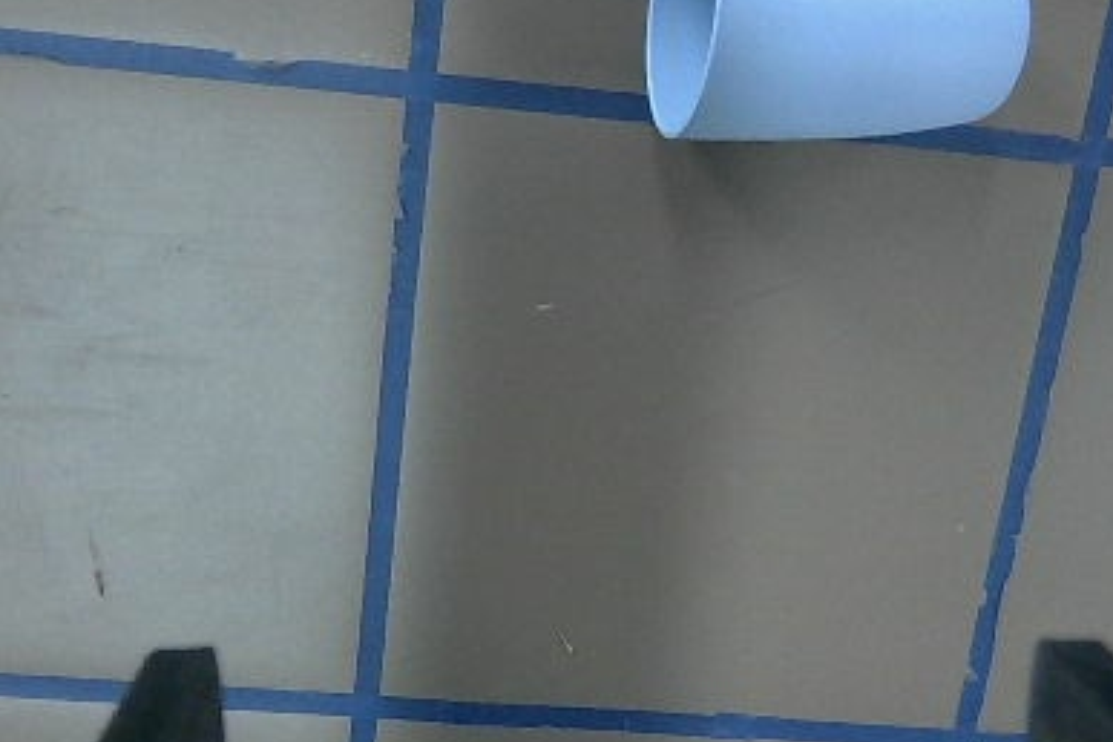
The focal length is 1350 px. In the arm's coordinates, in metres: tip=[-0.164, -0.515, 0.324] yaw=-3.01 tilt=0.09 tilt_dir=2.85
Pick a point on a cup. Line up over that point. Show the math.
Cup: at (806, 18)
Spot straight below the gripper: (503, 233)
Offset right in the picture ≈ 0.085 m
Offset up in the picture ≈ 0.072 m
Picture right, in the arm's axes = (cos(yaw), sin(yaw)) = (cos(-3.01), sin(-3.01)) = (-0.991, -0.131)
Picture up, in the arm's axes = (-sin(yaw), cos(yaw)) = (0.131, -0.991)
Move = offset right × picture right + offset up × picture up = 0.085 × (-0.991, -0.131) + 0.072 × (0.131, -0.991) = (-0.075, -0.082) m
Goal = tip + move = (-0.164, -0.515) + (-0.075, -0.082) = (-0.239, -0.597) m
Length of the move = √((-0.075)² + (-0.082)²) = 0.111 m
Lined up to begin with (within 0.02 m)? 0.111 ≥ 0.02, so no
